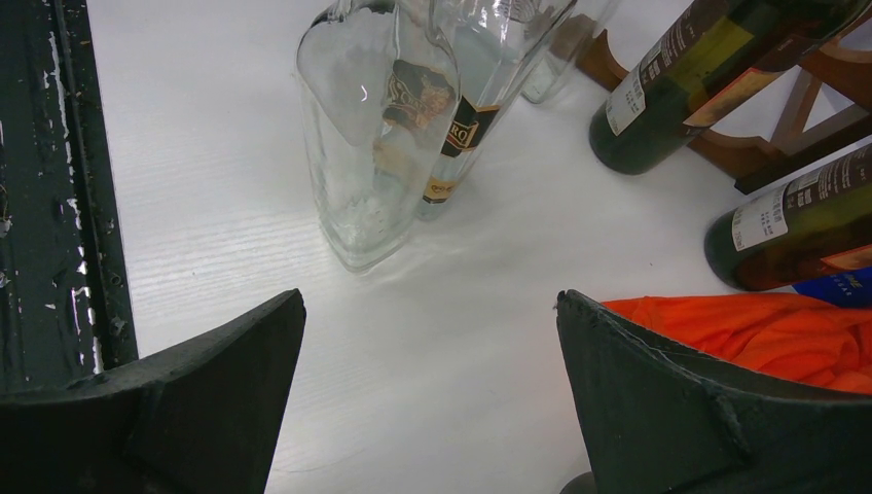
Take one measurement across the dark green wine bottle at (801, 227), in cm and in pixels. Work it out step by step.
True span ~ 7.1 cm
Edges: (781, 186), (824, 275)
Span in pixels = sqrt((824 - 781)**2 + (275 - 186)**2) = 99 px
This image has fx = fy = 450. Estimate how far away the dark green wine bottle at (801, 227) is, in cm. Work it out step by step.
Distance from the camera = focal length * true span / span in pixels = 450 * 7.1 / 99 = 32.3 cm
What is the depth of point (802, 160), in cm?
37.4
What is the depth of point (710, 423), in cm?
6.7
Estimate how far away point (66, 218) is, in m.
0.303
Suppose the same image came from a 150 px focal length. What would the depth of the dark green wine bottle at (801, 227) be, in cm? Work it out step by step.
Distance from the camera = focal length * true span / span in pixels = 150 * 7.1 / 99 = 10.8 cm
